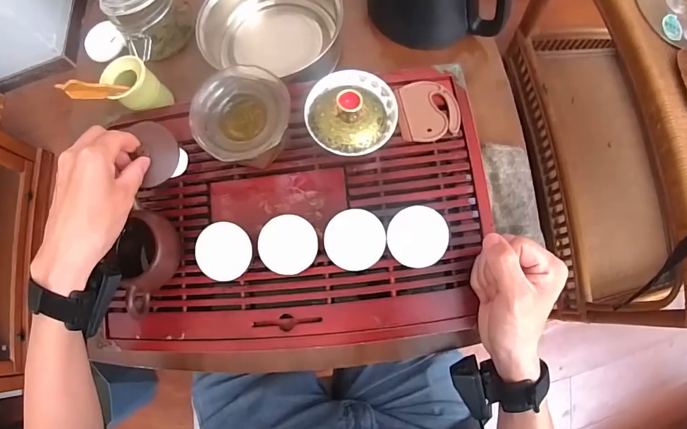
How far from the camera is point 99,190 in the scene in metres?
0.306

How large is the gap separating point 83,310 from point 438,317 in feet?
1.055

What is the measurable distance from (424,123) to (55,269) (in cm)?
36.9

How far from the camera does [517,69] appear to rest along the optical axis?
97.9 centimetres

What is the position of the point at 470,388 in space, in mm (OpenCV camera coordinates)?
(124, 166, 380)

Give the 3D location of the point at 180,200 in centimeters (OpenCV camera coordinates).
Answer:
(-17.2, -1.3, 43.9)

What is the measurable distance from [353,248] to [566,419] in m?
0.987

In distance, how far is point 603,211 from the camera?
87.3cm

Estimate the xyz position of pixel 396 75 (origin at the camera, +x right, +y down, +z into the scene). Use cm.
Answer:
(6.0, -14.7, 45.0)

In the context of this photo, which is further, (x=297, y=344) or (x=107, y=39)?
(x=107, y=39)

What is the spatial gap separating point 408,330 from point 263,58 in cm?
34.6

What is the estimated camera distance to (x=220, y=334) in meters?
0.410

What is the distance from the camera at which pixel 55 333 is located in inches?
10.87

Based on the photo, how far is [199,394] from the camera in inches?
21.79

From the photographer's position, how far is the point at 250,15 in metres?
0.503

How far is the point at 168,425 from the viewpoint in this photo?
1.029 metres

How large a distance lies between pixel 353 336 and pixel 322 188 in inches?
5.88

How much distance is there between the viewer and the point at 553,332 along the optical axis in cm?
105.4

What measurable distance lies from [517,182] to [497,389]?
0.725 ft
